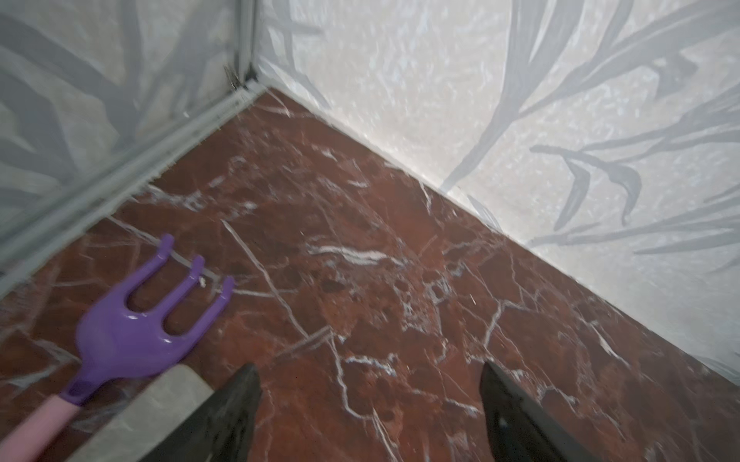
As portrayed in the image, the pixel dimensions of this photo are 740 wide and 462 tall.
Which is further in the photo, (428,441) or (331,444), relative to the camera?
(428,441)

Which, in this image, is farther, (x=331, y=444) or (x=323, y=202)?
(x=323, y=202)

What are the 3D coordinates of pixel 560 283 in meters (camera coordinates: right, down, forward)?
(0.350, 0.090, 0.473)

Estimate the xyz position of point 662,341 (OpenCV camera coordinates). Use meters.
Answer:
(0.598, 0.212, 0.526)

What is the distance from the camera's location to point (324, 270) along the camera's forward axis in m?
0.29

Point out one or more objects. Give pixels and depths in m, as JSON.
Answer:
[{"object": "purple toy rake", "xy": [132, 327], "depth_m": 0.192}]

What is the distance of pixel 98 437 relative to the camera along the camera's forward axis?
142 mm

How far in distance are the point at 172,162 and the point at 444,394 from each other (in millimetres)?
372

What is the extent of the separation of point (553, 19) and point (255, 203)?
1.288 feet

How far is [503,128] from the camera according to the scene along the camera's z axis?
388 mm

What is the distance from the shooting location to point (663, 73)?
0.983ft

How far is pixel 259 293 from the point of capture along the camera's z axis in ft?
0.82

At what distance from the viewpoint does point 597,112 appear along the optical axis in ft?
1.12

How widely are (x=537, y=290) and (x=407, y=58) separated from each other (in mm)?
399

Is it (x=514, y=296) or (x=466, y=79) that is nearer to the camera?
(x=466, y=79)

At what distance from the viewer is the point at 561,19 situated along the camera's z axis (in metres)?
0.29

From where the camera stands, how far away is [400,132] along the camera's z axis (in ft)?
1.44

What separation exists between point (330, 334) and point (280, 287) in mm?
67
